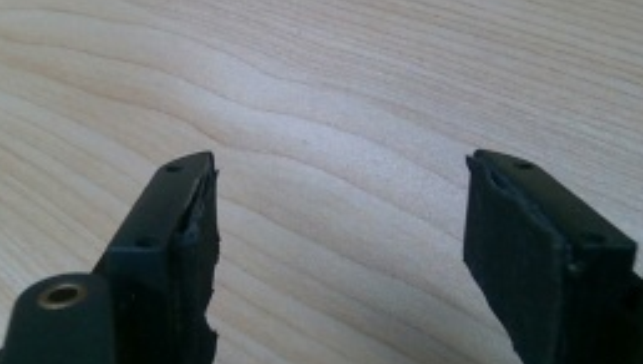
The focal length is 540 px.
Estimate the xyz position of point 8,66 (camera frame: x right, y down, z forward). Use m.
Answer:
(-0.117, -0.043, 0.194)

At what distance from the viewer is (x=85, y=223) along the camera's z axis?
0.16 meters

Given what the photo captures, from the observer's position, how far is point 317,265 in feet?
0.46

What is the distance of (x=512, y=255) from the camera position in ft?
0.28

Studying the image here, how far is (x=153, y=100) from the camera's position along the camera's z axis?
0.17 meters

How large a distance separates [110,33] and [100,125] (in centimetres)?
4.1

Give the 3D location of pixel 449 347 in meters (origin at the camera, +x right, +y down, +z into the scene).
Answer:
(0.029, 0.038, 0.128)

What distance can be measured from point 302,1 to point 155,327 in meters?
0.14

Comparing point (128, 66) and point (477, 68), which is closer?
point (477, 68)

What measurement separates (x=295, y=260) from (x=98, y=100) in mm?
91

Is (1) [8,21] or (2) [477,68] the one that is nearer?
(2) [477,68]

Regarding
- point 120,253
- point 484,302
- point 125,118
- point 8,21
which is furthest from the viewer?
point 8,21

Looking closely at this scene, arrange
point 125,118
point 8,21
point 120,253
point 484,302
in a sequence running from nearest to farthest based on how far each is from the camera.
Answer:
point 120,253
point 484,302
point 125,118
point 8,21

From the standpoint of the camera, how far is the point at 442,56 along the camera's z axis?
163mm

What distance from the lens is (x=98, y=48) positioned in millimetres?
190

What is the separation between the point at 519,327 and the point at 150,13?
0.17m

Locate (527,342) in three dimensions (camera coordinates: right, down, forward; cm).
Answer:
(3.0, 2.3, 8.2)

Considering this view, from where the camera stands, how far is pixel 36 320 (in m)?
0.06

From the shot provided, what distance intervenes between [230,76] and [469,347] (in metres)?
0.11

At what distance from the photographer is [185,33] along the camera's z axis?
7.29 inches

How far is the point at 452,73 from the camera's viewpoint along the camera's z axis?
0.16m

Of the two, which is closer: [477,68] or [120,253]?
[120,253]

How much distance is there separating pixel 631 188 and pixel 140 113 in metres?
0.14
